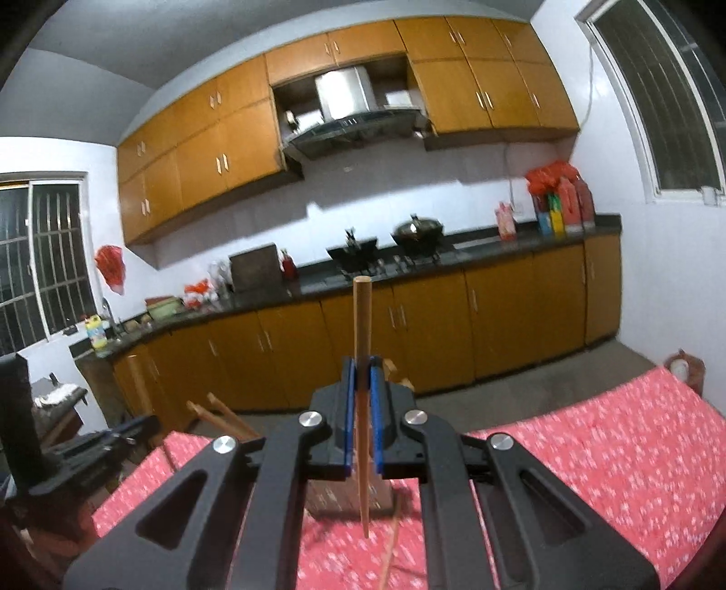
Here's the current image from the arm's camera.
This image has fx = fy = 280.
- Estimate the distance from the camera to pixel x=551, y=407. Tell me briefly.
- Close to 4 feet.
- Given pixel x=411, y=256 and pixel x=535, y=403, return the one farther from the camera. Tell me briefly.
- Pixel x=411, y=256 is further away.
- Who is nearer to the camera, pixel x=479, y=120 or pixel x=238, y=280? Tell me briefly.
- Should be pixel x=479, y=120.
- From where this photo was taken, how far away is pixel x=284, y=259? Tell me briefly.
- It's 6 feet away.
- How far off is pixel x=284, y=259 from pixel x=221, y=125? Tell me briefly.
- Best guess: 4 feet.
- Would pixel x=221, y=125 be more than 8 feet from the camera in this shot?
- no
- Distance between pixel x=535, y=403 and pixel x=479, y=120 please
Tell me briefly.
- Somewhere around 5 feet.
